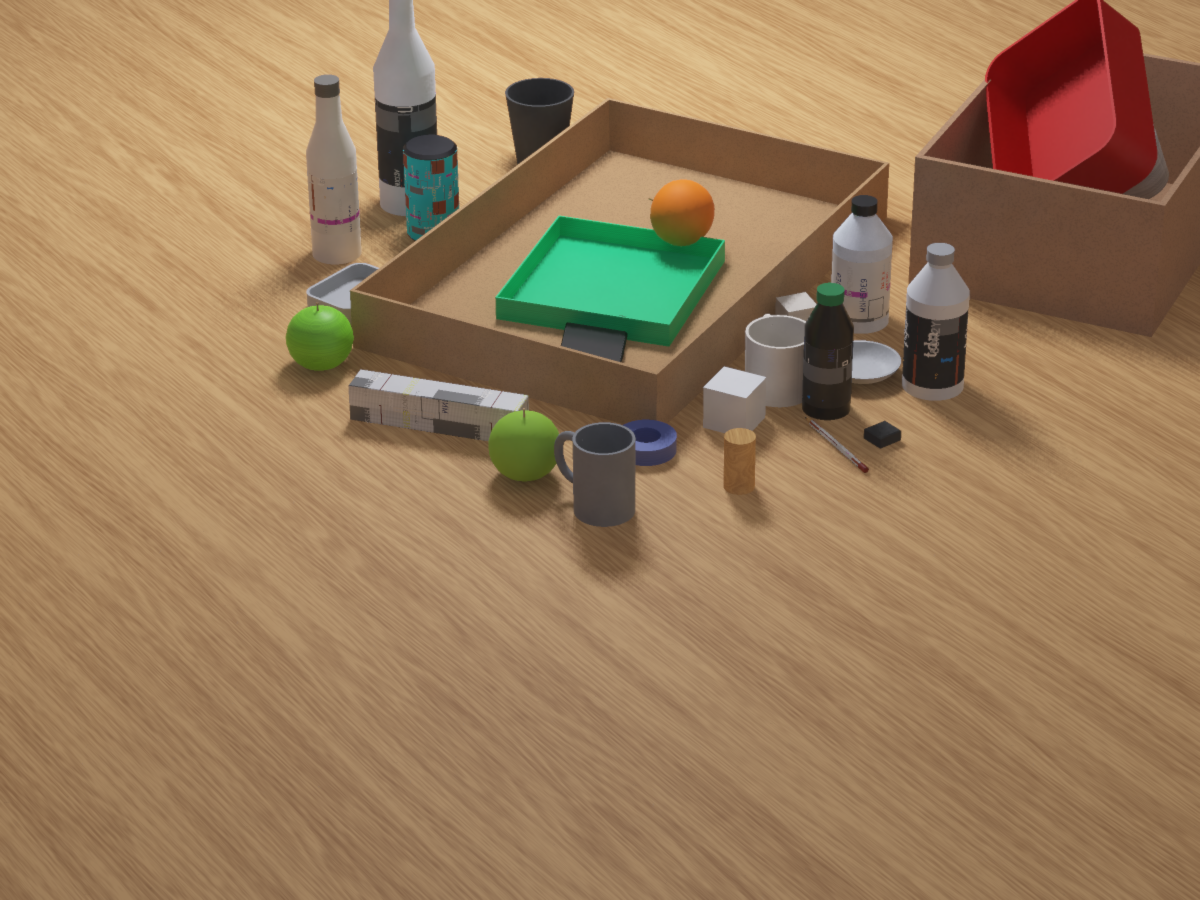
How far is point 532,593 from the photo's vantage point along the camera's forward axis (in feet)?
9.734

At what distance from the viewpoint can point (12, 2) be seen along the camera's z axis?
4.285 meters

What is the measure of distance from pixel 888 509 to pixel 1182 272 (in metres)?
0.611

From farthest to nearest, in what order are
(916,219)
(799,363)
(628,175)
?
1. (628,175)
2. (916,219)
3. (799,363)

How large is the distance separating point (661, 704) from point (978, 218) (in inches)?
35.36

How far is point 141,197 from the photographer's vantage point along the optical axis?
373.8 cm

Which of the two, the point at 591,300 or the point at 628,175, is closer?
the point at 591,300

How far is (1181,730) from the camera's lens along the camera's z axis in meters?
2.763

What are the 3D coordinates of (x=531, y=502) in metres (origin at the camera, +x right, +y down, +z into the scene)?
(-0.072, 0.056, 3.113)

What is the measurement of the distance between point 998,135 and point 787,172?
0.291 metres

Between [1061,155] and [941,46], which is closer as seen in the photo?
[1061,155]

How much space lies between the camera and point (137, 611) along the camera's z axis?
2.945 metres

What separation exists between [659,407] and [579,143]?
647 mm

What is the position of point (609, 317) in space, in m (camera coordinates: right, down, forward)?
(0.011, -0.153, 3.398)

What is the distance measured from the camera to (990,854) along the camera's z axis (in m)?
2.610

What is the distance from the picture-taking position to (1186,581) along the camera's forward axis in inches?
117.19

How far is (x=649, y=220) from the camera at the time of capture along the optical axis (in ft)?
12.027
